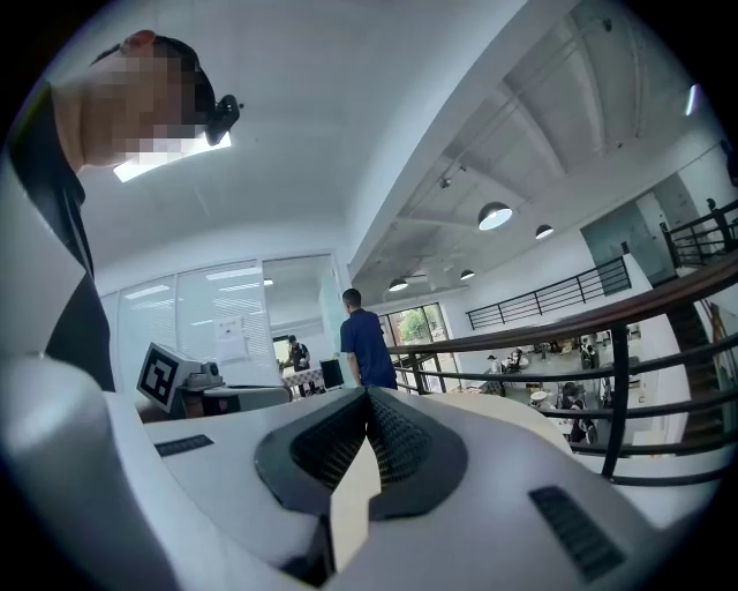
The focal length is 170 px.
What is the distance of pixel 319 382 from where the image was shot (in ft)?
10.408

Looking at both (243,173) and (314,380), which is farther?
(314,380)

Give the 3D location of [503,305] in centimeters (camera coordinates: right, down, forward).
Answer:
(503.7, 27.9, 559.6)

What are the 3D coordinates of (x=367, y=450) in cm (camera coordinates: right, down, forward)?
(-0.6, 54.9, 50.8)

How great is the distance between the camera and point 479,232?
487.6 cm

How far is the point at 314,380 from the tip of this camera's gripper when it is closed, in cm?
359.6

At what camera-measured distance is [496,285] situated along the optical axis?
5702 mm

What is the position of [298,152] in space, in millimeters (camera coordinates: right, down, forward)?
(-918, -1877, 1781)

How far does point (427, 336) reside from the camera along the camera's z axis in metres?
6.373

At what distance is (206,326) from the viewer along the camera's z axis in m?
1.508

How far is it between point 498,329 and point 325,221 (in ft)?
23.526

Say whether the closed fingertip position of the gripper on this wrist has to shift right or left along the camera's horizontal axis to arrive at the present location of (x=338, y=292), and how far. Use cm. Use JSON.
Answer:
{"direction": "left", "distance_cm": 37.7}

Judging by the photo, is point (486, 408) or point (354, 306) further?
point (354, 306)

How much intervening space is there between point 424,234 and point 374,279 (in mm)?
1941

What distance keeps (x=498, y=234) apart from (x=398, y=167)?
19.788 ft

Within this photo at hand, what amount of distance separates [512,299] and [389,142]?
6534 millimetres

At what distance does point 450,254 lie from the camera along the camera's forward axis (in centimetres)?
583.2

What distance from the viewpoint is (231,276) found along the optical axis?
1.754 m

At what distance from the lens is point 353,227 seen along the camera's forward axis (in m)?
2.040

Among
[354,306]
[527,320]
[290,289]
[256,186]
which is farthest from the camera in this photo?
[527,320]

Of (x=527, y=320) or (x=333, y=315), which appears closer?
(x=333, y=315)

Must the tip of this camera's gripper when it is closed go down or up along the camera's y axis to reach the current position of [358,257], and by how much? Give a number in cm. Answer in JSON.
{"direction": "up", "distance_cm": 56.3}

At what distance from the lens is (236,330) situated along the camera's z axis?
1612 millimetres

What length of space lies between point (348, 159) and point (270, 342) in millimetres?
2336

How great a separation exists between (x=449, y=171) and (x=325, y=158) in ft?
6.210

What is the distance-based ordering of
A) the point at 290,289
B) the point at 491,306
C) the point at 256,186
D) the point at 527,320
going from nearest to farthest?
the point at 256,186 → the point at 290,289 → the point at 527,320 → the point at 491,306

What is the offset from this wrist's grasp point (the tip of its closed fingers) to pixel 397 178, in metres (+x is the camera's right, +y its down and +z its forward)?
(0.211, -0.917, 1.001)
